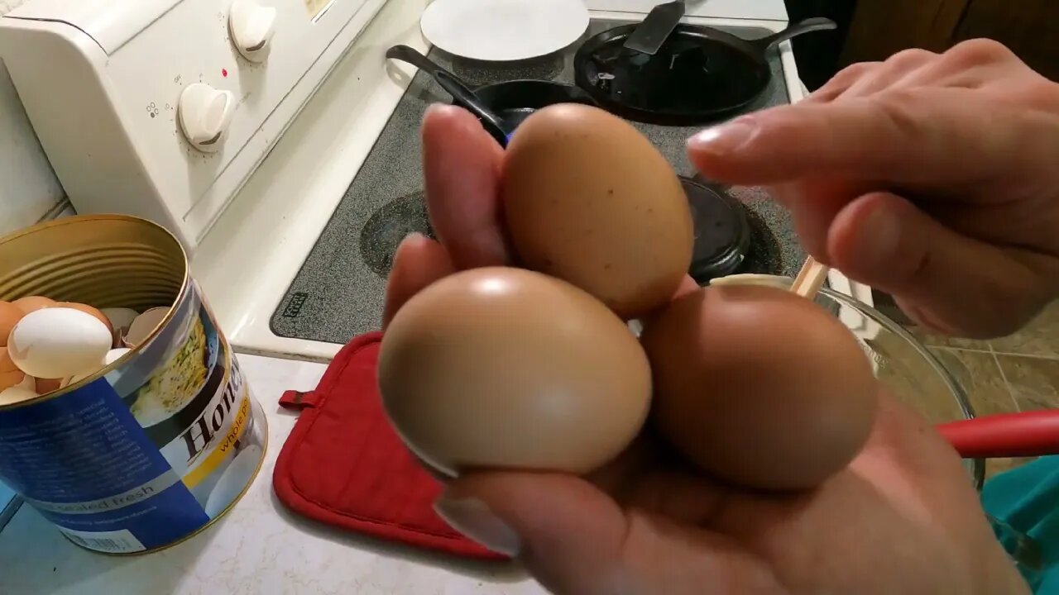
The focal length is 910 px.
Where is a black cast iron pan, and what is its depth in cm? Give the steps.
Pixel: (680, 73)
Endpoints: (576, 82), (835, 26)
Size in pixels = √((835 − 576)² + (82 − 26)²) = 265 px
True size ≈ 31.4 cm
Distance = focal length × true size ÷ size in pixels = 910 × 31.4 ÷ 265 = 107.8 cm
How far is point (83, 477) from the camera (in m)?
0.531
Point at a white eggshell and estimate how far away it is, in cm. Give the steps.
Pixel: (59, 343)
Endpoints: (7, 346), (112, 338)
Size in pixels = √((112 − 7)² + (346 − 338)²) = 105 px
True size ≈ 6.2 cm
Distance = focal length × true size ÷ size in pixels = 910 × 6.2 ÷ 105 = 53.7 cm
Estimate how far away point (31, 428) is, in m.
0.496
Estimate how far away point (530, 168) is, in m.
0.497
